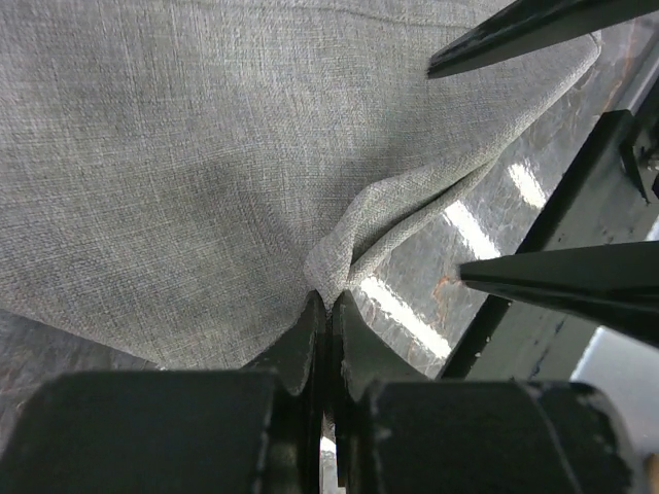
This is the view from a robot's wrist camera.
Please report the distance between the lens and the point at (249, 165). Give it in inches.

The camera is 5.8 inches from the point at (249, 165).

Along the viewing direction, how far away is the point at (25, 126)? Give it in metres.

Estimated at 0.112 metres.

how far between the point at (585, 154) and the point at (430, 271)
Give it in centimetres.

I get 16.2 centimetres.

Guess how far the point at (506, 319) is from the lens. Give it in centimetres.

The point at (506, 319) sits about 25.8 centimetres away.

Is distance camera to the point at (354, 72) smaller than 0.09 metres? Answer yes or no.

No.

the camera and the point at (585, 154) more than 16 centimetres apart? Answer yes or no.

Yes.

